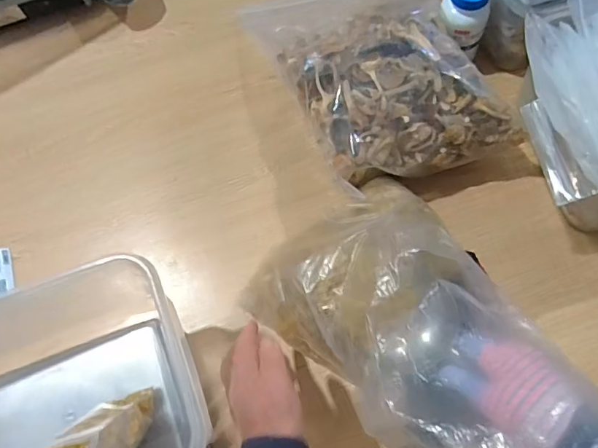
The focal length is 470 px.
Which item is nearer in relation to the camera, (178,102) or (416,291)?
(416,291)

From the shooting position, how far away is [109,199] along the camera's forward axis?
2.014 feet

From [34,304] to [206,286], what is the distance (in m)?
0.174

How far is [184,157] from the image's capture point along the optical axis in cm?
63.2

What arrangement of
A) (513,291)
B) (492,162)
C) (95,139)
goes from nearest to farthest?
(513,291)
(492,162)
(95,139)

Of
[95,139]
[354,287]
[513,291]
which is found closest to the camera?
[354,287]

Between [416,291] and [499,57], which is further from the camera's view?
[499,57]

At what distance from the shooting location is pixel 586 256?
53.0cm

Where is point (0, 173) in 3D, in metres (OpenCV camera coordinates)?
(-0.383, -0.064, 0.640)

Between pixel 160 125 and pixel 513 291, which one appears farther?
pixel 160 125

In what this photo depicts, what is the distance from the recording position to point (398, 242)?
1.495 ft

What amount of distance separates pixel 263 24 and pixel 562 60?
15.14 inches

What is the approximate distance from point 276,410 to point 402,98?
1.150 feet

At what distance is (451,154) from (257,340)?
0.986ft

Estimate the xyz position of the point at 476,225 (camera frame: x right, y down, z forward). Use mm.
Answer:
(219, 2, 557)

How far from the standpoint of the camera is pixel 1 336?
1.591ft

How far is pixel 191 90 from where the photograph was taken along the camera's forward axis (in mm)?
668

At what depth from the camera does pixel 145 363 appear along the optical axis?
0.460 metres

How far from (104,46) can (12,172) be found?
22.2cm

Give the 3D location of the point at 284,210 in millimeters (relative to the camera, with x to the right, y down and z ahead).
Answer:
(-17, -16, 585)

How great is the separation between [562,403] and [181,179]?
49.3 cm

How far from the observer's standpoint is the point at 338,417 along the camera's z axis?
494 millimetres

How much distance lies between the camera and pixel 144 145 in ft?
2.110
